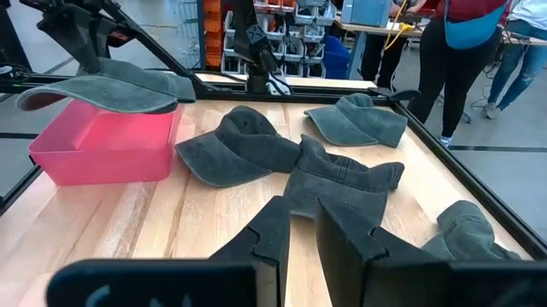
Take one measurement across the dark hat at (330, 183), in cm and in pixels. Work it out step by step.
Physical size ≈ 15.3 cm
Edges: (291, 172), (386, 200)
Size in pixels = √((386 - 291)² + (200 - 172)²) = 99 px
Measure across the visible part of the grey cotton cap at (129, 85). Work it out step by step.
Physical size ≈ 17.3 cm
Edges: (50, 84), (193, 87)
Size in pixels = √((193 - 50)² + (87 - 84)²) = 143 px
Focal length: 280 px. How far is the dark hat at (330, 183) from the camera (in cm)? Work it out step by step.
Depth = focal length × physical size / size in pixels = 280 × 15.3 / 99 = 43.3 cm
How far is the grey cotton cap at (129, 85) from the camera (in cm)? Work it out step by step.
Depth = focal length × physical size / size in pixels = 280 × 17.3 / 143 = 33.9 cm
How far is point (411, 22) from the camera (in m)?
2.314
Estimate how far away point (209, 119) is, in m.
0.618
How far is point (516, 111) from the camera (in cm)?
296.6
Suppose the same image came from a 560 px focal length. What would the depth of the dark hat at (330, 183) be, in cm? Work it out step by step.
Depth = focal length × physical size / size in pixels = 560 × 15.3 / 99 = 86.5 cm
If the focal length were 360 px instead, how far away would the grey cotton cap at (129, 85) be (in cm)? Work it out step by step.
Depth = focal length × physical size / size in pixels = 360 × 17.3 / 143 = 43.6 cm
